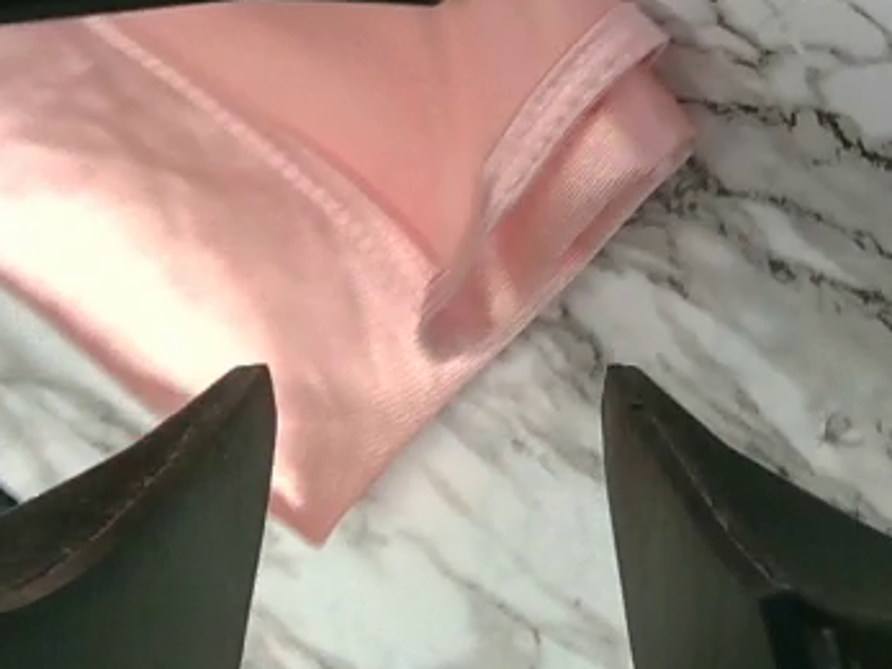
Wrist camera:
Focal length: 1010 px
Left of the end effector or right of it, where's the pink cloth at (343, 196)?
Left for the pink cloth at (343, 196).
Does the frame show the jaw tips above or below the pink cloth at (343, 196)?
In the frame, the jaw tips are below the pink cloth at (343, 196).
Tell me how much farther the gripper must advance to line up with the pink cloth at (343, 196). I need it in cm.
It's 5.8 centimeters.
